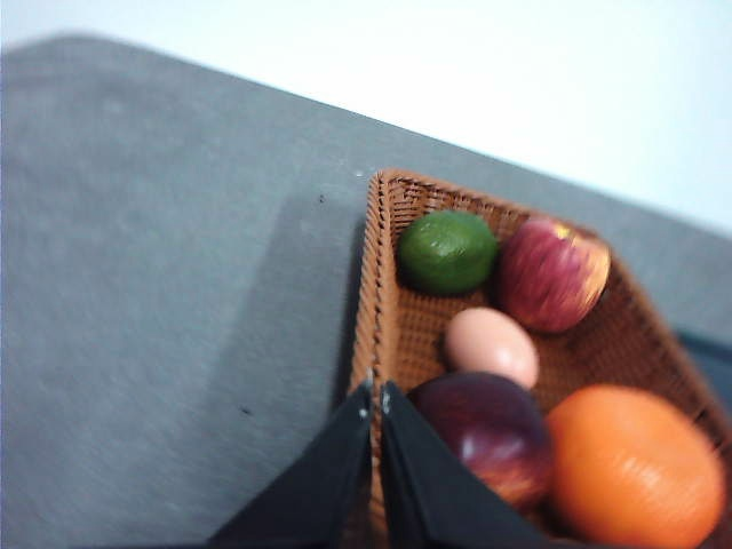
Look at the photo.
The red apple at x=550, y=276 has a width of 6.8 cm.
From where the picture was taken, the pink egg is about 28.7 cm away.
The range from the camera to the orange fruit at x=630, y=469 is 21.2 cm.
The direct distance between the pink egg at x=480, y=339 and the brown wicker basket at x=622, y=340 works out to 11.7 cm.
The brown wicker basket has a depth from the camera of 34.1 cm.
